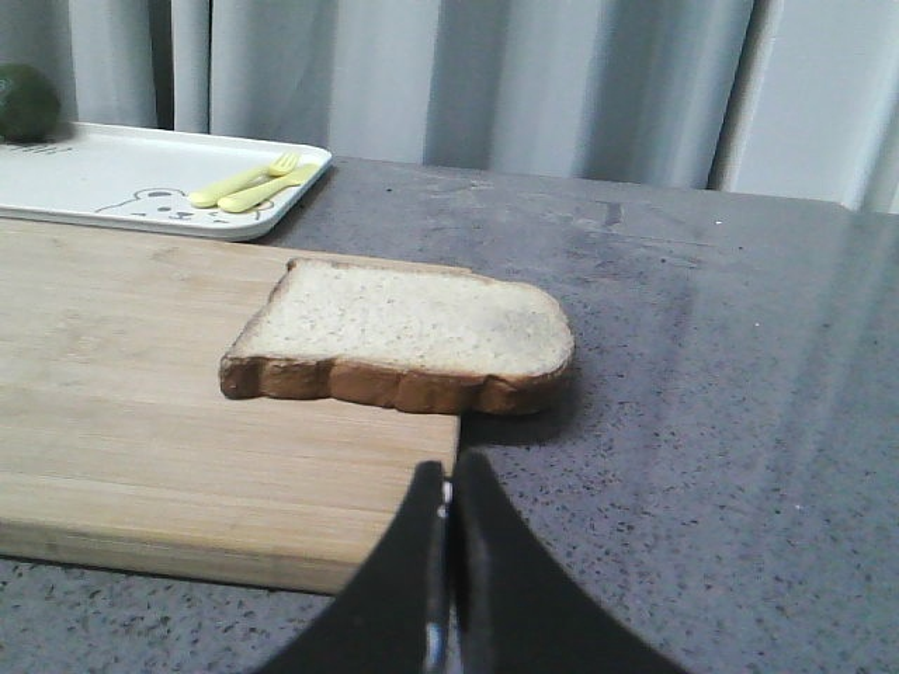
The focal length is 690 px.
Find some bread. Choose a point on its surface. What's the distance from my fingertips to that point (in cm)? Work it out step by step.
Where the fingertips would meet: pixel (463, 510), depth ≈ 11.7 cm
Bread: pixel (409, 330), depth ≈ 29.4 cm
Forward = object depth - fingertip depth = 29.4 - 11.7 = 17.7 cm
Right of the fingertips ≈ -1.8 cm
Down from the fingertips ≈ -2.8 cm
Total distance = √(forward² + right² + down²) = √(17.7² + (-1.8)² + (-2.8)²) = 18.0 cm
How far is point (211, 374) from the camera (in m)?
0.281
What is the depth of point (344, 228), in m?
0.516
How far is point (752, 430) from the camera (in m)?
0.307
